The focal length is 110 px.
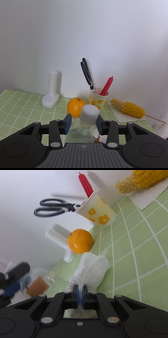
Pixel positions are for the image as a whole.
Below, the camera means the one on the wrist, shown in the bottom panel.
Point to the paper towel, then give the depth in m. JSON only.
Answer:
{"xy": [92, 271], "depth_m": 0.140}

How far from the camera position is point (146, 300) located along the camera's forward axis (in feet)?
0.287

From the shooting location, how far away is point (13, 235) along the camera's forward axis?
16.90 inches

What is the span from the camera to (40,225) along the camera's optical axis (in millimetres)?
370

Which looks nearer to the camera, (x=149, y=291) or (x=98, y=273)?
(x=149, y=291)

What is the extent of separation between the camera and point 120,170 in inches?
8.32

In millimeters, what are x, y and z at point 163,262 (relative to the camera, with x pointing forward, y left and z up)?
(93, -80, -8)

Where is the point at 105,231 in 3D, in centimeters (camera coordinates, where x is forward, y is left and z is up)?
(25.7, -4.9, 5.3)

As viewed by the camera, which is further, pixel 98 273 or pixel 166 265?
pixel 98 273

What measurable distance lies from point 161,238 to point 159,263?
0.035m

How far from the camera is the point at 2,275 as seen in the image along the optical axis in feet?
0.359

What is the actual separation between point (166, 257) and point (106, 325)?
9.1 centimetres

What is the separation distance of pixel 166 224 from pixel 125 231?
0.260 ft

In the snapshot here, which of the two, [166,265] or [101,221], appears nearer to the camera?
[166,265]

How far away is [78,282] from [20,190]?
1.141 ft

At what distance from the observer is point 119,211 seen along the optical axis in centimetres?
23.9

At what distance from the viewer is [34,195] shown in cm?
29.2

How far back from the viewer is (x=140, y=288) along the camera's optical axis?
4.01 inches
